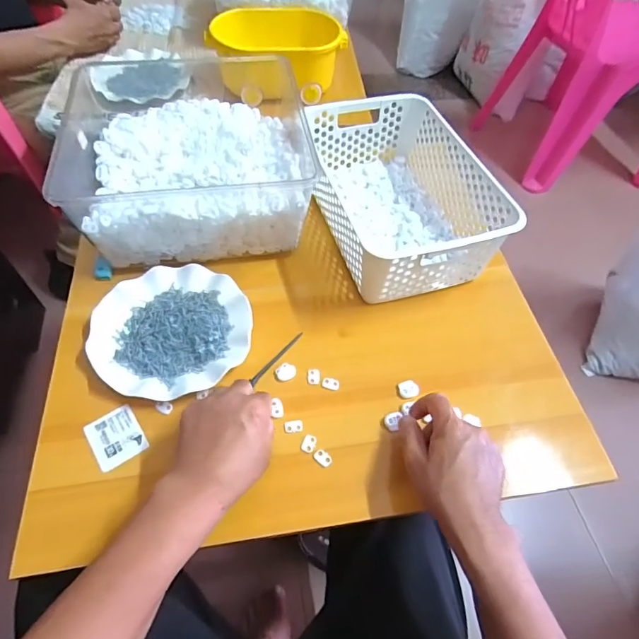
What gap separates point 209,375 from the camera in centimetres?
48.8

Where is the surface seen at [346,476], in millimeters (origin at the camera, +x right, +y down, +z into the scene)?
(28, 167, 467)

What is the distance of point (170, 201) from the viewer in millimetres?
534

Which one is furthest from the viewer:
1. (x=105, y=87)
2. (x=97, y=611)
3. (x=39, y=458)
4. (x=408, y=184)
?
(x=105, y=87)

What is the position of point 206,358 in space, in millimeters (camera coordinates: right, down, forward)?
(-130, 44, 501)

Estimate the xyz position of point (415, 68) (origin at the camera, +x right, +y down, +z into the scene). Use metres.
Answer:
(0.415, -1.080, 1.883)

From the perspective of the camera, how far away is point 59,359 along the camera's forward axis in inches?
19.96

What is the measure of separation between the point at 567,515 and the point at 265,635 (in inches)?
25.69

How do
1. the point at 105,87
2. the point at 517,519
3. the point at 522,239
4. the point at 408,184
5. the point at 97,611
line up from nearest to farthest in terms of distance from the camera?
1. the point at 97,611
2. the point at 408,184
3. the point at 105,87
4. the point at 517,519
5. the point at 522,239

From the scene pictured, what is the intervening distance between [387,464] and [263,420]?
174 mm

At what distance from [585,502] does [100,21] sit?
138.6 cm

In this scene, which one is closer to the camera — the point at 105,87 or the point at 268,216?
the point at 268,216

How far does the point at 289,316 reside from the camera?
22.05 inches

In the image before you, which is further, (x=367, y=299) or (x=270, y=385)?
(x=367, y=299)

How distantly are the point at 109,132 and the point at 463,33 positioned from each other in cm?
165.6

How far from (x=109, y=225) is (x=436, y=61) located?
179.6 cm

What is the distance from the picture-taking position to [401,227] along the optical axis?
63.4 centimetres

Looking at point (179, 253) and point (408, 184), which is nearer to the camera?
point (179, 253)

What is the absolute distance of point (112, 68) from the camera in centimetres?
84.9

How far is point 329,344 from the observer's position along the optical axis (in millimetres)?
547

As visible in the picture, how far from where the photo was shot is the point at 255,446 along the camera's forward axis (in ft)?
1.266

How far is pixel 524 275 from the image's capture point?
1.577 metres

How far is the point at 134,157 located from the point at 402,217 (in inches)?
15.39
